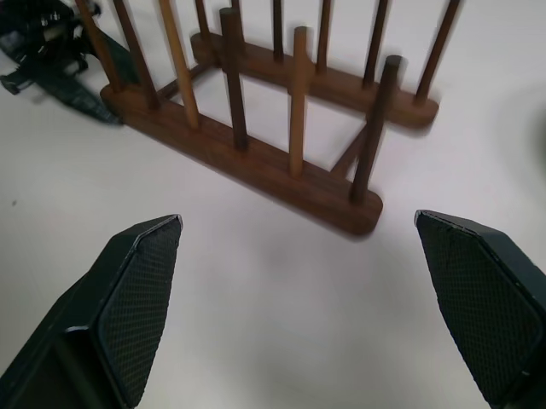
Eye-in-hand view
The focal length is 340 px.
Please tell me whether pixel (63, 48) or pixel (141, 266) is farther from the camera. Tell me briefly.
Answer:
That would be pixel (63, 48).
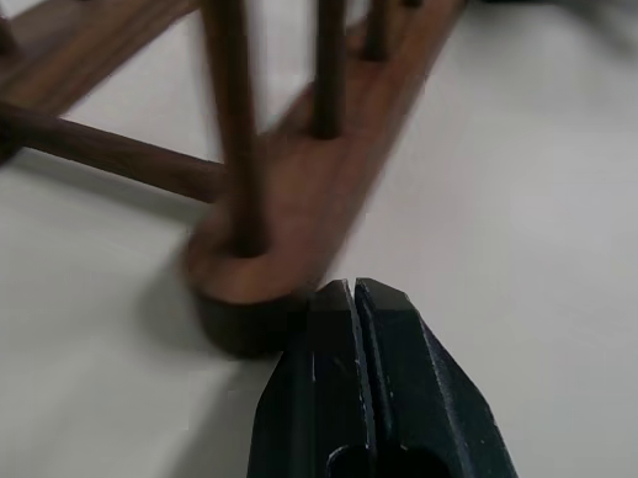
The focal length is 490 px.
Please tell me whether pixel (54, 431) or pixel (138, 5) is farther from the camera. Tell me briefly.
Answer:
That would be pixel (138, 5).
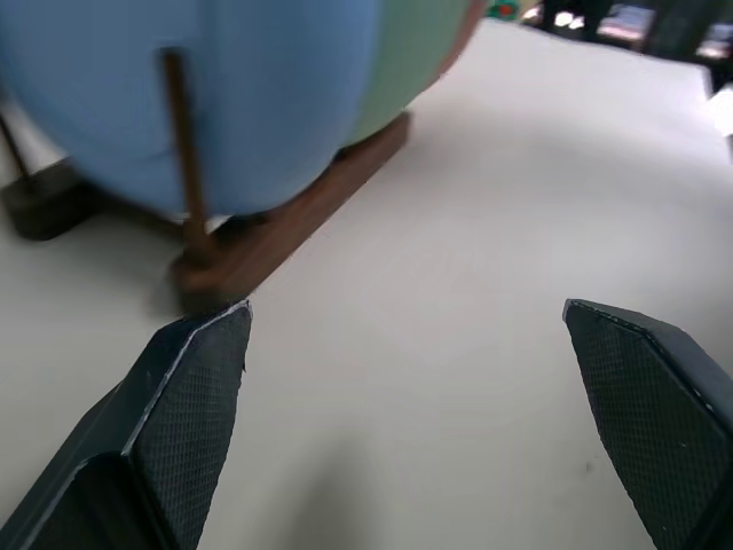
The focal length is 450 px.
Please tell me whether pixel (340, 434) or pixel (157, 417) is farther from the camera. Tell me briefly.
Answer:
That would be pixel (340, 434).
